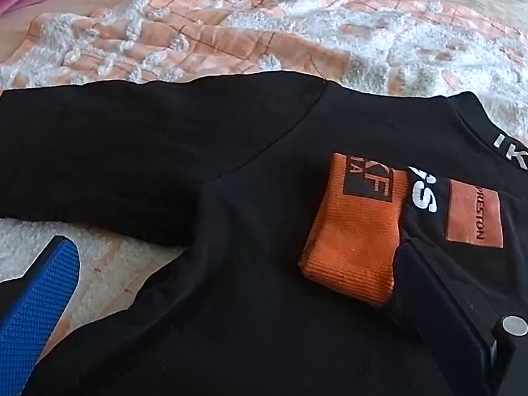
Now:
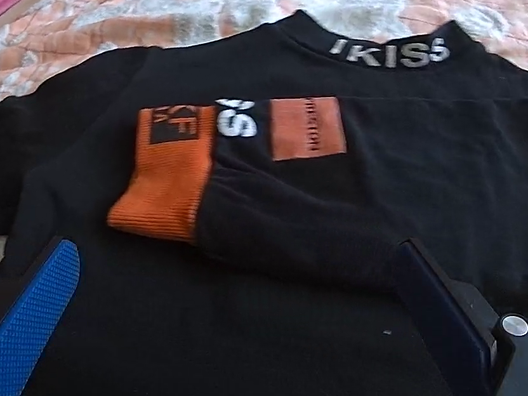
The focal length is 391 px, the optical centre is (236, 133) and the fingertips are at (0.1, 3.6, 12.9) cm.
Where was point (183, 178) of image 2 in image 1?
[377, 240]
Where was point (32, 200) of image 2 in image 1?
[211, 218]
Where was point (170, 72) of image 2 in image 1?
[347, 115]
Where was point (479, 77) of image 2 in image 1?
out of view
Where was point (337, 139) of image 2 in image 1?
[498, 233]
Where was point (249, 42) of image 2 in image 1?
[425, 110]
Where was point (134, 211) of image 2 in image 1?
[331, 264]
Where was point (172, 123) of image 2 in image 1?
[368, 178]
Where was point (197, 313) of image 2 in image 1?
[373, 373]
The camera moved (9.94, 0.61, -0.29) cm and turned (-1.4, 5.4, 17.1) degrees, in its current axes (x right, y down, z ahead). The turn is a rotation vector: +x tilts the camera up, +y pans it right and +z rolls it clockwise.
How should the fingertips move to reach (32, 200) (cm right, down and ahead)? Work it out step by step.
In image 1: (211, 218)
Lens distortion: too large to triangulate
Estimated depth: about 19.9 cm
Right of the camera: about -11.6 cm
Down from the camera: about 3.9 cm
Offset = (right, down, depth) - fingertips = (-11.6, 3.9, 19.9) - (0.1, 3.6, 12.9) = (-11.7, 0.3, 7.0) cm
Between the fingers? no
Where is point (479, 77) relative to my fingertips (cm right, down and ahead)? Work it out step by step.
In image 1: out of view, so can't triangulate
Estimated depth: about 24.7 cm
Right of the camera: about 18.0 cm
Down from the camera: about -4.1 cm
Offset = (right, down, depth) - fingertips = (18.0, -4.1, 24.7) - (0.1, 3.6, 12.9) = (17.9, -7.7, 11.8) cm
Between the fingers? no
